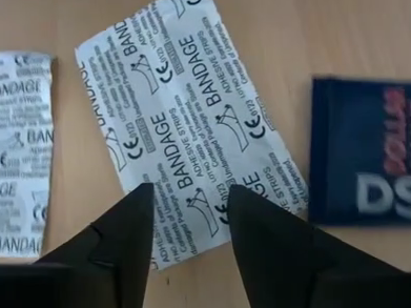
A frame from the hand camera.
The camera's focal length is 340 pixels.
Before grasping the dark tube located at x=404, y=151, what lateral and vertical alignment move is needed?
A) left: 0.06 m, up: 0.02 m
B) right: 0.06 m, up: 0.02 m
B
